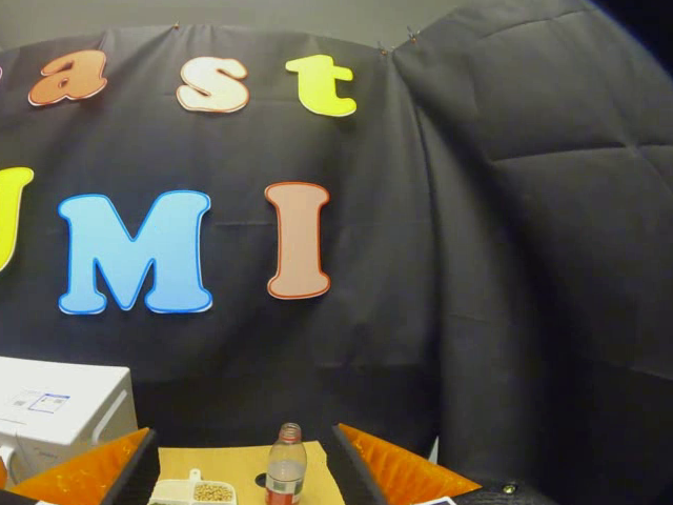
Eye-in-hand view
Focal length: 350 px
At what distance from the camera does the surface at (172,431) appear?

Maybe 0.599 metres.

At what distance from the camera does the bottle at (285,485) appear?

Maybe 0.389 metres.

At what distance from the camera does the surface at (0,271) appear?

Maybe 0.468 metres.

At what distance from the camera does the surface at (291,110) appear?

Maybe 0.817 metres.

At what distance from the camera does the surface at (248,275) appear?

Maybe 0.721 metres.

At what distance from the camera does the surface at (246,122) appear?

Maybe 0.766 metres.

